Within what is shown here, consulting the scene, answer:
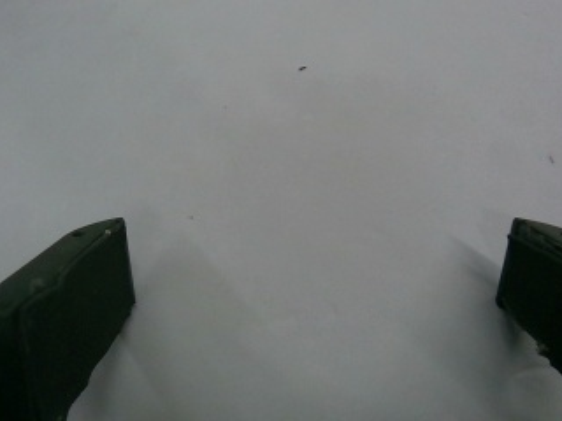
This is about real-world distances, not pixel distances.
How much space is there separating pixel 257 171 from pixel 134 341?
56mm

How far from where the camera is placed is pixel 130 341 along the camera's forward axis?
0.092 m

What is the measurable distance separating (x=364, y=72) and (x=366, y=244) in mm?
63

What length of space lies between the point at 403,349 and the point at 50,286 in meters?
0.076

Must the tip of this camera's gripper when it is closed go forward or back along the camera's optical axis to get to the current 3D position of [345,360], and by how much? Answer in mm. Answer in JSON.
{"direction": "back", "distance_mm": 22}

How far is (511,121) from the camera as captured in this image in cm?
12.1

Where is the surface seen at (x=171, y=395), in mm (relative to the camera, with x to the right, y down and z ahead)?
(-25, 42, 87)

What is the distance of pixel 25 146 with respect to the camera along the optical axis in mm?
117

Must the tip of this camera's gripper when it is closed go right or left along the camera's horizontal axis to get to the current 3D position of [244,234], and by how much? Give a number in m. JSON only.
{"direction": "left", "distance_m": 0.018}

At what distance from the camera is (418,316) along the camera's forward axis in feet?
0.309

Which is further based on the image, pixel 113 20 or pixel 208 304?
pixel 113 20

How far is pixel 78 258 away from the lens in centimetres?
6.7

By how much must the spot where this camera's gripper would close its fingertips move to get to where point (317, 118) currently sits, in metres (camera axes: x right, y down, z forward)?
(0.003, -0.036, 0.009)

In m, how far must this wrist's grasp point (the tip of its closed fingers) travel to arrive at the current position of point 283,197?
0.013

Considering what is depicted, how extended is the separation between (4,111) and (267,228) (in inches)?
3.80

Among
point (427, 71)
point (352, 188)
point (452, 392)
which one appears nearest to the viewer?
point (452, 392)

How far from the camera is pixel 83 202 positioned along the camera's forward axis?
10.9 centimetres

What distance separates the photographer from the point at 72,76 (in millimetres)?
130

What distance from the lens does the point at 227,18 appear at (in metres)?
0.143

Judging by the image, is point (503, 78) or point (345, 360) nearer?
point (345, 360)

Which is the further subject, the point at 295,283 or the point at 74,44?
the point at 74,44

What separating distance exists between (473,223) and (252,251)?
6.1 cm

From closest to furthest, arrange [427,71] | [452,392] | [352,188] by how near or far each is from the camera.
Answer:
[452,392], [352,188], [427,71]

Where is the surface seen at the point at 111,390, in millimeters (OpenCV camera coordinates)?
(-39, 41, 87)

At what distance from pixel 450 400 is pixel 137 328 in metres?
0.075

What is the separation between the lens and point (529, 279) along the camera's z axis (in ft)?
0.244

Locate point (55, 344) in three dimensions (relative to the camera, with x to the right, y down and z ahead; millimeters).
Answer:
(-36, 21, 60)
